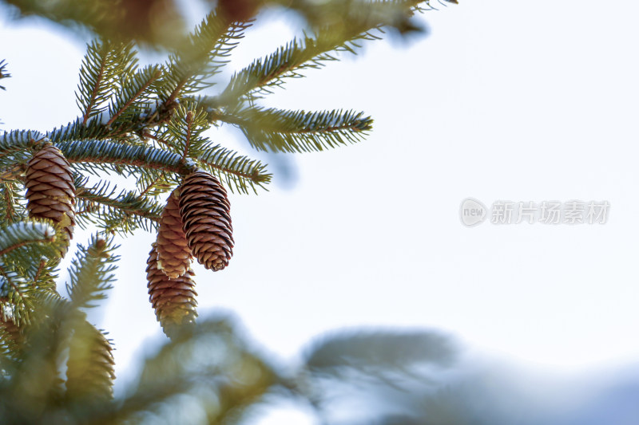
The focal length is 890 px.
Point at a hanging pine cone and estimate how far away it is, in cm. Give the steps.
Position in the image: (51, 190)
Endpoints: (42, 149), (65, 253)
Apparent size = √((65 - 42)² + (253 - 149)²) = 107 px
Real size ≈ 8.3 cm
Depth = focal length × real size / apparent size = 890 × 8.3 / 107 = 69.0 cm
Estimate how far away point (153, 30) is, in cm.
48.2
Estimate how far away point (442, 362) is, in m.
0.397
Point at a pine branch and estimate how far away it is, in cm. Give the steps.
Position in the image: (299, 127)
Endpoints: (218, 116), (370, 129)
Apparent size = √((370 - 218)² + (129 - 116)²) = 153 px
Real size ≈ 13.7 cm
Depth = focal length × real size / apparent size = 890 × 13.7 / 153 = 79.7 cm
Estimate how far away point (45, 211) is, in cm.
68.5
